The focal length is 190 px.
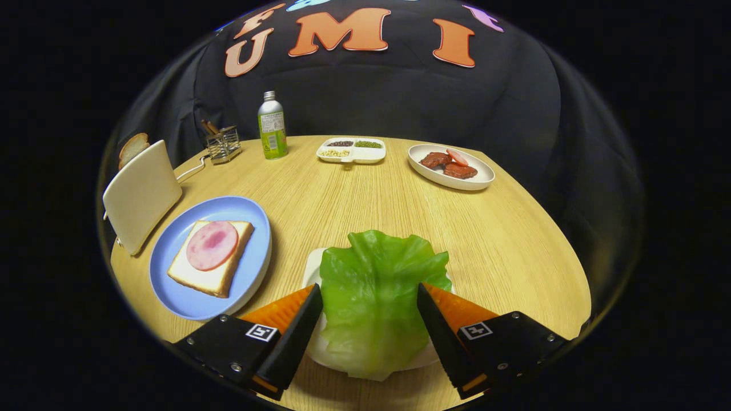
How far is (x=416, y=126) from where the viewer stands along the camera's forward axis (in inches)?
23.02

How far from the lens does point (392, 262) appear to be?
16.1 cm

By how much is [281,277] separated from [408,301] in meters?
0.126

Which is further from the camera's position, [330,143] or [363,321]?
[330,143]

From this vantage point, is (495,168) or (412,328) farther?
(495,168)

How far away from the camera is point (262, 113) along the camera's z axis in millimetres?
314

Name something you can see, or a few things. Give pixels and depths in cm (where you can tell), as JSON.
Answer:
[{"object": "small white tray", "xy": [313, 268], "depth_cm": 16.6}, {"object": "bread slice", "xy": [214, 271]}, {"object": "lettuce leaf", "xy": [374, 297], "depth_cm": 13.6}, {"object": "divided dish", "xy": [352, 150], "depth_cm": 40.9}, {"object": "toaster", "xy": [140, 197]}, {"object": "table", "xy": [354, 194], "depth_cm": 29.5}]

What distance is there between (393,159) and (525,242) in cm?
34.6

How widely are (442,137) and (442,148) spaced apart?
0.200 m

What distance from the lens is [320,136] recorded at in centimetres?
58.8

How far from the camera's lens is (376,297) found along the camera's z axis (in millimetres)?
136

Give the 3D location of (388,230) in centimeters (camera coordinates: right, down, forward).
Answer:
(2.2, 2.4, 23.3)

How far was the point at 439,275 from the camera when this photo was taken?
154 millimetres

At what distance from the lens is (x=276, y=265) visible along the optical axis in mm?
176

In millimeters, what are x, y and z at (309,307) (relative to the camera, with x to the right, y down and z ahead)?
(-42, 74, 108)

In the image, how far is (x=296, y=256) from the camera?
0.190 metres

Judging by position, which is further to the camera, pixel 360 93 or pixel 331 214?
pixel 360 93

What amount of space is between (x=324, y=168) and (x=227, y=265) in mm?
288
